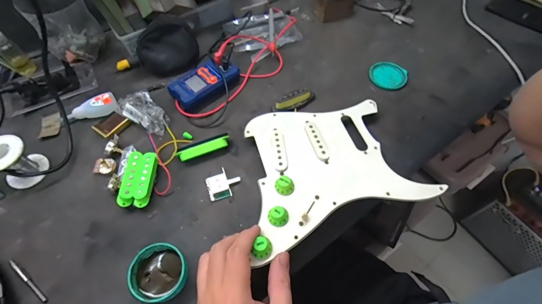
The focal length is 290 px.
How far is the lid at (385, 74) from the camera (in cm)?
51.3
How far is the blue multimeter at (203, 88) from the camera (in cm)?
47.9
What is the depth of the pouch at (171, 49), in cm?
49.1
